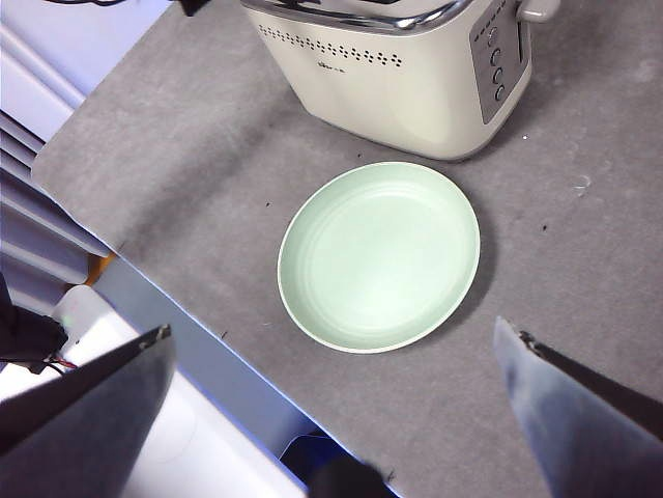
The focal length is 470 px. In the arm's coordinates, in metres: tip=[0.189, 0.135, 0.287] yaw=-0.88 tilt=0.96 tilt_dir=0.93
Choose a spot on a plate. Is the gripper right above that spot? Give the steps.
Plate: pixel (378, 254)
Spot straight below the gripper: (452, 463)
Error right in the picture ≈ -0.047 m
Error up in the picture ≈ 0.186 m
Picture right, in the arm's axes = (cos(yaw), sin(yaw)) = (cos(-0.88), sin(-0.88)) = (0.637, -0.771)
Picture up, in the arm's axes = (-sin(yaw), cos(yaw)) = (0.771, 0.637)
Move = error right × picture right + error up × picture up = -0.047 × (0.637, -0.771) + 0.186 × (0.771, 0.637) = (0.113, 0.155) m
New position = tip + move = (0.189, 0.135) + (0.113, 0.155) = (0.302, 0.290) m
Length of the move = √(0.113² + 0.155²) = 0.192 m
Lined up (within 0.02 m)? 0.192 ≥ 0.02, so no
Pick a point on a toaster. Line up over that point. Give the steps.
Toaster: pixel (420, 77)
Spot straight below the gripper: (452, 463)
Error right in the picture ≈ 0.023 m, after correcting for the viewing angle (in raw pixels, the point is left of the landing spot)
Error up in the picture ≈ 0.260 m
Picture right, in the arm's axes = (cos(yaw), sin(yaw)) = (cos(-0.88), sin(-0.88)) = (0.637, -0.771)
Picture up, in the arm's axes = (-sin(yaw), cos(yaw)) = (0.771, 0.637)
Move = error right × picture right + error up × picture up = 0.023 × (0.637, -0.771) + 0.260 × (0.771, 0.637) = (0.215, 0.148) m
New position = tip + move = (0.189, 0.135) + (0.215, 0.148) = (0.404, 0.283) m
Length of the move = √(0.215² + 0.148²) = 0.261 m
Already lined up (within 0.02 m)? 0.261 ≥ 0.02, so no
